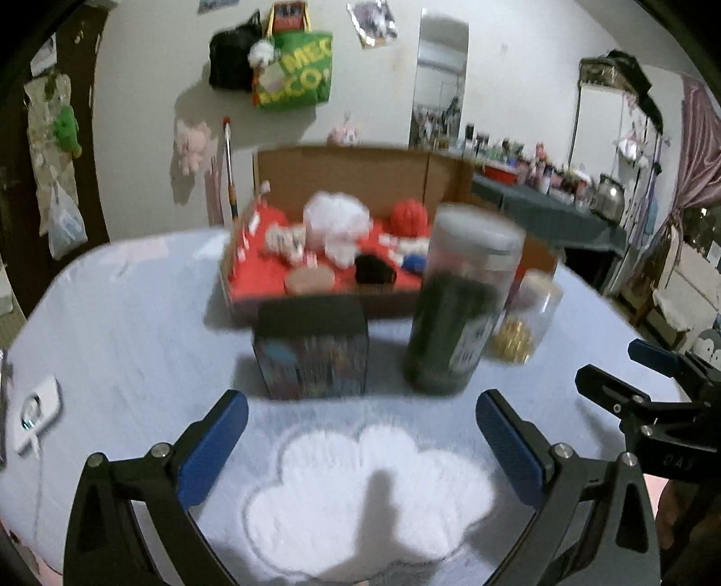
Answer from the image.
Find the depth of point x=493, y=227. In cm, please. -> 14.2
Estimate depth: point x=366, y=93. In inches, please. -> 40.6
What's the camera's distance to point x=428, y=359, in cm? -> 18.4
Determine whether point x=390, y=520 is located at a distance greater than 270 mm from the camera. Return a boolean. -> false
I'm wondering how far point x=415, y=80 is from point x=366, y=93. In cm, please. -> 27.4
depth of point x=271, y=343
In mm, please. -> 149
